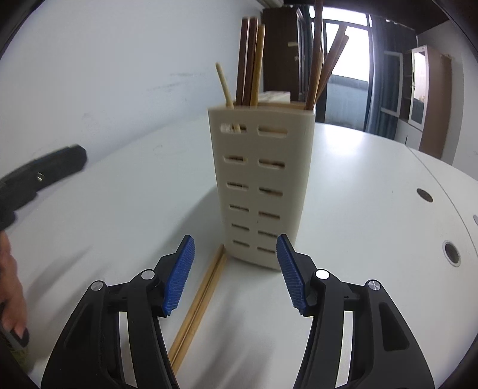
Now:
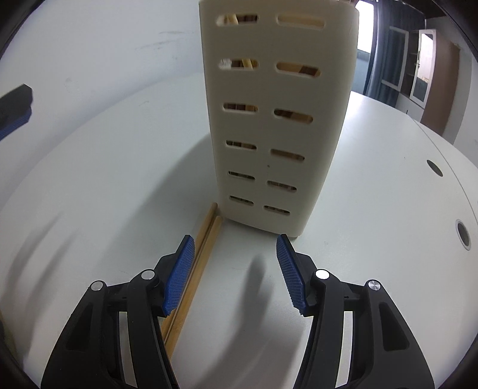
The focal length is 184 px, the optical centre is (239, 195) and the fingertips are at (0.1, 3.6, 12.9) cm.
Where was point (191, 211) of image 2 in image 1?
[202, 252]
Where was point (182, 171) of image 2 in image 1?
[196, 217]
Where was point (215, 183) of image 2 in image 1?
[222, 226]
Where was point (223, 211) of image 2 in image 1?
[228, 250]
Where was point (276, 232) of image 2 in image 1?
[270, 269]
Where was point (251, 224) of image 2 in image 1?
[251, 263]
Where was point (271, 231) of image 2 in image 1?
[266, 268]
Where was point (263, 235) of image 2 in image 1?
[261, 269]
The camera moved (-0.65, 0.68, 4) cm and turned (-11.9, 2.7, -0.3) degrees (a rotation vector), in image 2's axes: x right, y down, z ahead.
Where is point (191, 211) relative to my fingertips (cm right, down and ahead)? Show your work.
In image 1: (202, 252)
Lens distortion: small
Without the rotation = (202, 252) rotated by (11.9, -2.7, 0.3) degrees = (194, 212)
Shift in x = 194 - 191 = 3 px, too small to triangulate
Depth ≈ 16.1 cm
Right of the camera = (x - centre x) × depth / focal length = (191 - 239) × 16.1 / 184 = -4.2 cm
Down from the camera = (y - centre y) × depth / focal length = (211 - 195) × 16.1 / 184 = 1.4 cm
From the fingertips = (right, down, depth) - fingertips = (-4.2, 1.4, 16.1) - (0.1, 3.6, 12.9) = (-4.3, -2.2, 3.2) cm
Would closing now pinch that exact spot? no
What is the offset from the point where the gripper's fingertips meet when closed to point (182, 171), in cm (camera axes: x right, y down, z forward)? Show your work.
In image 1: (196, 217)
Lens distortion: small
Without the rotation = (196, 217) rotated by (11.9, -2.7, 0.3) degrees = (187, 178)
Shift in y = 178 - 171 = 7 px, too small to triangulate
Depth ≈ 19.9 cm
Right of the camera ≈ -6.4 cm
Down from the camera ≈ -2.8 cm
From the fingertips = (right, down, depth) - fingertips = (-6.4, -2.8, 19.9) - (0.1, 3.6, 12.9) = (-6.5, -6.4, 7.0) cm
Would closing now pinch that exact spot? no
